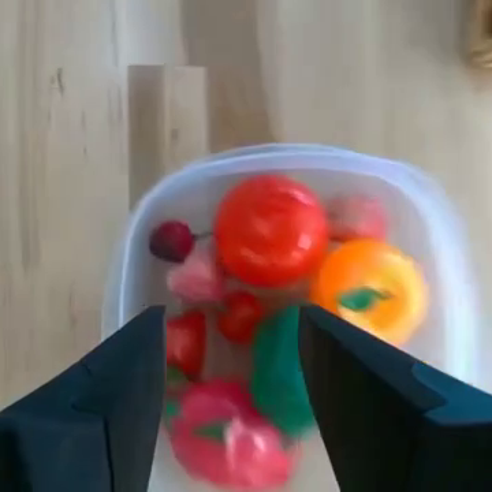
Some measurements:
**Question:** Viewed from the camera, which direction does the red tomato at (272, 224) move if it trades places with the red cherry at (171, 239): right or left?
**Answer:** left

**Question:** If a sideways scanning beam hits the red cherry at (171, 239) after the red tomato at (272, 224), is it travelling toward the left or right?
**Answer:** left

